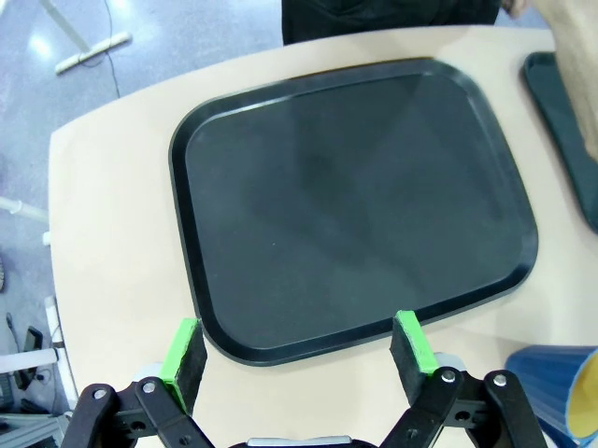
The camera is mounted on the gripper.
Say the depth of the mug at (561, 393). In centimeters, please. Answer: 17.3 centimeters
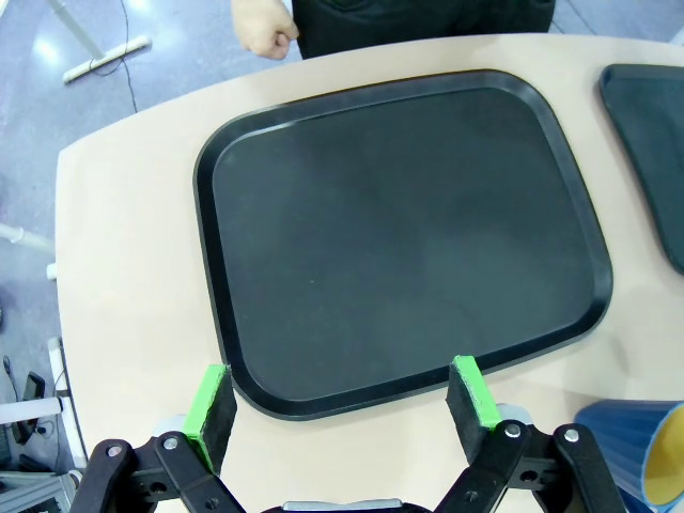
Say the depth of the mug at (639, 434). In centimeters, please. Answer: 18.4 centimeters
